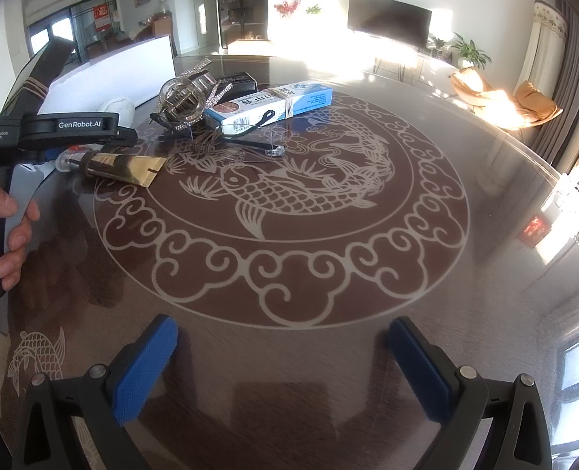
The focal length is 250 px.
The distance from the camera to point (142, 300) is 0.119 m.
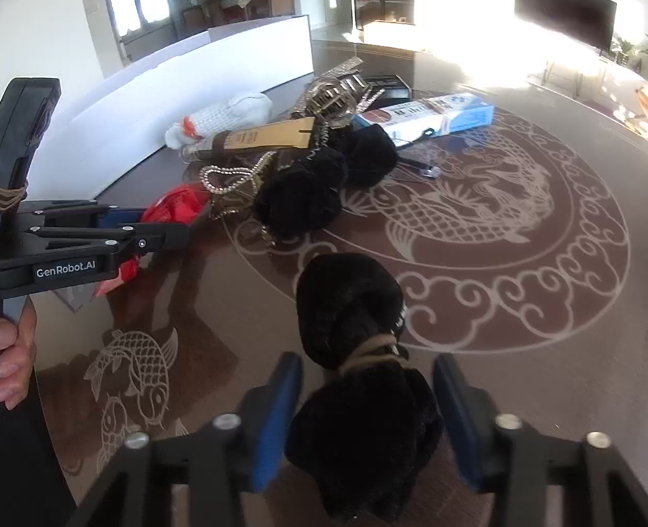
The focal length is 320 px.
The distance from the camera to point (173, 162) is 0.310 m.
